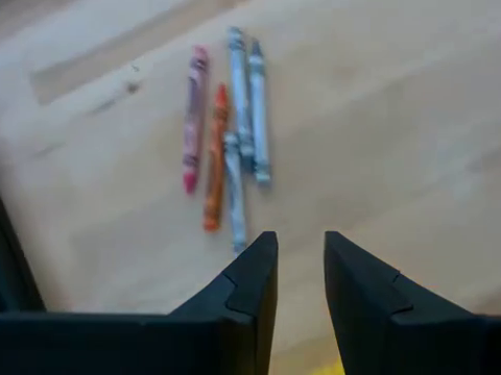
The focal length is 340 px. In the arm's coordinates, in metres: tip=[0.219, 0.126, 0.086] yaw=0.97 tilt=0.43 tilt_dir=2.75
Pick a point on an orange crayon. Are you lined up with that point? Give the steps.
Orange crayon: pixel (215, 172)
Going straight down, the gripper lands at: (305, 233)
Gap right in the picture ≈ -0.055 m
Gap up in the picture ≈ 0.038 m
Picture right, in the arm's axes = (cos(yaw), sin(yaw)) = (cos(0.97), sin(0.97)) = (0.565, 0.825)
Picture up, in the arm's axes = (-sin(yaw), cos(yaw)) = (-0.825, 0.565)
Move = gap right * picture right + gap up * picture up = -0.055 * (0.565, 0.825) + 0.038 * (-0.825, 0.565) = (-0.062, -0.024) m
Target = tip + move = (0.219, 0.126) + (-0.062, -0.024) = (0.157, 0.102) m
Length of the move = sqrt((-0.062)^2 + (-0.024)^2) = 0.066 m
Lined up (within 0.02 m)? 0.066 >= 0.02, so no
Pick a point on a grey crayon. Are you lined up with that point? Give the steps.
Grey crayon: pixel (232, 151)
Going straight down, the gripper lands at: (305, 233)
Gap right in the picture ≈ -0.044 m
Gap up in the picture ≈ 0.050 m
Picture right, in the arm's axes = (cos(yaw), sin(yaw)) = (cos(0.97), sin(0.97)) = (0.565, 0.825)
Picture up, in the arm's axes = (-sin(yaw), cos(yaw)) = (-0.825, 0.565)
Move = gap right * picture right + gap up * picture up = -0.044 * (0.565, 0.825) + 0.050 * (-0.825, 0.565) = (-0.066, -0.008) m
Target = tip + move = (0.219, 0.126) + (-0.066, -0.008) = (0.153, 0.118) m
Length of the move = sqrt((-0.066)^2 + (-0.008)^2) = 0.066 m
Lined up (within 0.02 m)? 0.066 >= 0.02, so no
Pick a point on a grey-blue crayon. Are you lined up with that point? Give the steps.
Grey-blue crayon: pixel (236, 38)
Going straight down, the gripper lands at: (305, 233)
Gap right in the picture ≈ -0.042 m
Gap up in the picture ≈ 0.122 m
Picture right, in the arm's axes = (cos(yaw), sin(yaw)) = (cos(0.97), sin(0.97)) = (0.565, 0.825)
Picture up, in the arm's axes = (-sin(yaw), cos(yaw)) = (-0.825, 0.565)
Move = gap right * picture right + gap up * picture up = -0.042 * (0.565, 0.825) + 0.122 * (-0.825, 0.565) = (-0.124, 0.034) m
Target = tip + move = (0.219, 0.126) + (-0.124, 0.034) = (0.095, 0.160) m
Length of the move = sqrt((-0.124)^2 + 0.034^2) = 0.129 m
Lined up (within 0.02 m)? 0.129 >= 0.02, so no
